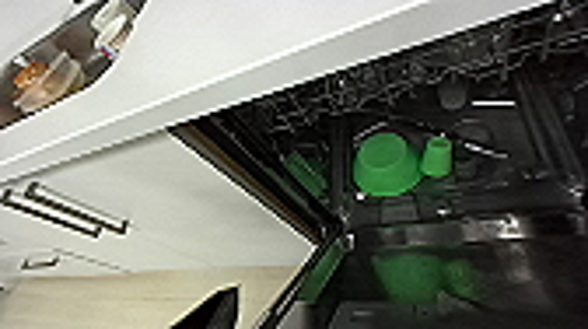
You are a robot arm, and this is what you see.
Operator: if the fingers only open to 3 in, is the green bowl at 386,173 too wide for them?
Robot: yes
Operator: the spot where the dishwasher at 411,155 is: what camera-relative move (left/right, up/down, forward/back) gets the green bowl at 386,173 there? (in inches) Positive means right and up and forward.
Robot: (+3.0, +1.9, +0.8)
